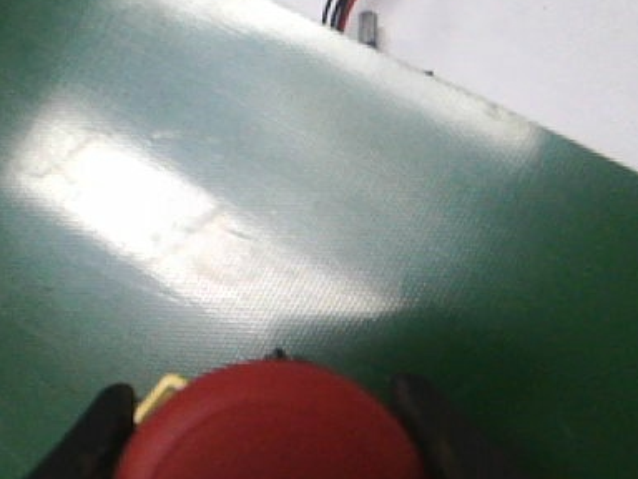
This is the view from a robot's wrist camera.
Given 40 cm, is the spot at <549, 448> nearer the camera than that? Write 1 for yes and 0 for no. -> 1
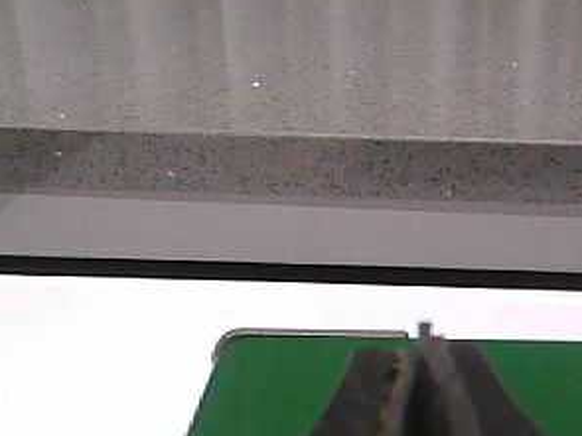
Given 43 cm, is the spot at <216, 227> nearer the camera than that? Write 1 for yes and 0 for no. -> 0
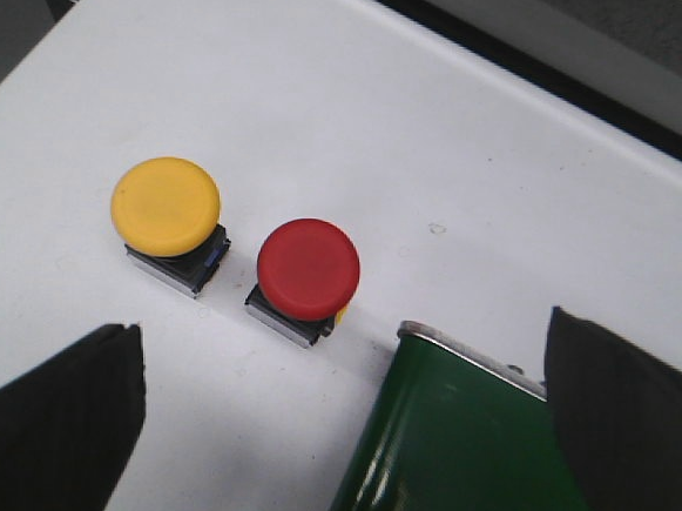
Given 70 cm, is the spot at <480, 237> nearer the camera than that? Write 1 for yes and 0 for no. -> 1
